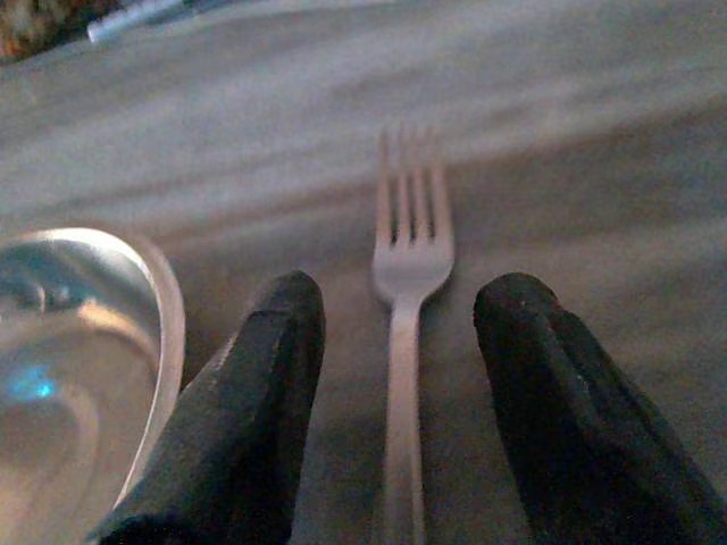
the point at (270, 296) distance from viewpoint (metres)	0.10
true distance the point at (556, 50) to the point at (445, 207) (metres)	0.09
camera range to the point at (448, 463) (metres)	0.09
distance the point at (334, 260) to the point at (459, 310) (metres)	0.04
depth to the point at (556, 50) (metres)	0.18
the point at (644, 279) z distance from camera (metres)	0.11
